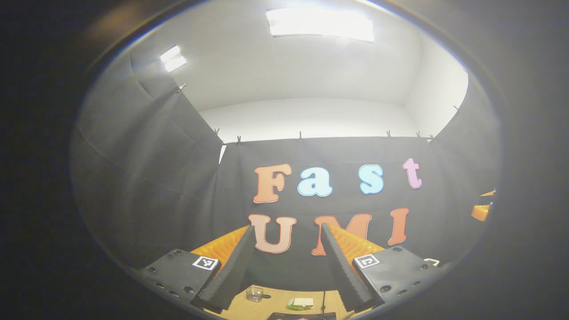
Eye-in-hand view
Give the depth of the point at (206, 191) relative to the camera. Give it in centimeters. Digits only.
91.6
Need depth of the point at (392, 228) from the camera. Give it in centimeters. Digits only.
53.8
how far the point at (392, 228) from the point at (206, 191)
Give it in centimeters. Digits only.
127.8
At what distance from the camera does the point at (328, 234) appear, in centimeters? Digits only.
11.7
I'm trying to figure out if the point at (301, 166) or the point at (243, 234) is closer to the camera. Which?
point at (243, 234)
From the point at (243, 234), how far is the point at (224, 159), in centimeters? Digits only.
112.2
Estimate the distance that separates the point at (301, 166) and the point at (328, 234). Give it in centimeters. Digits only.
81.5
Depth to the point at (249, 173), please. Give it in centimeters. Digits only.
101.3
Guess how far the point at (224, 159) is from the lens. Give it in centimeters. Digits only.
113.4
